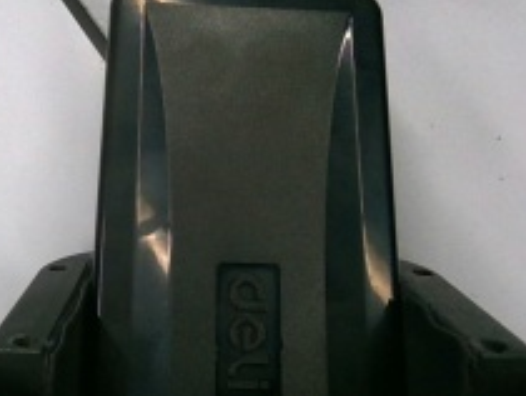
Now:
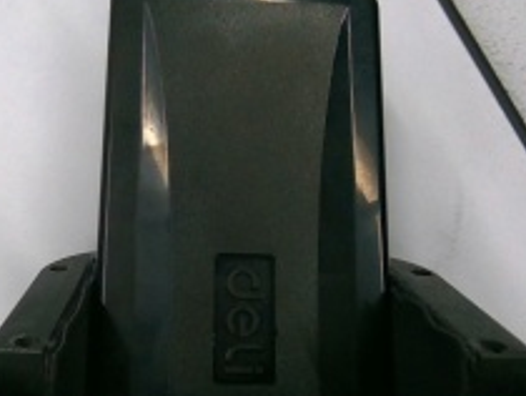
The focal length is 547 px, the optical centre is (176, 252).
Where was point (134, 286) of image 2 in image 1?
moved
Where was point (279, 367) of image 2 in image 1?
moved
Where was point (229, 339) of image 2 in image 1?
moved
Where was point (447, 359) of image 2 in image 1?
on the gripper
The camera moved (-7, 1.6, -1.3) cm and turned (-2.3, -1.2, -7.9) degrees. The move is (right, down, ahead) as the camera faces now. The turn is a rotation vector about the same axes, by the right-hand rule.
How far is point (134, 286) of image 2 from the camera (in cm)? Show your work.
In image 1: it moved, so can't triangulate
Depth ≈ 7.8 cm
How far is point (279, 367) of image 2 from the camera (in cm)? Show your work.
In image 1: it moved, so can't triangulate
Depth ≈ 7.6 cm
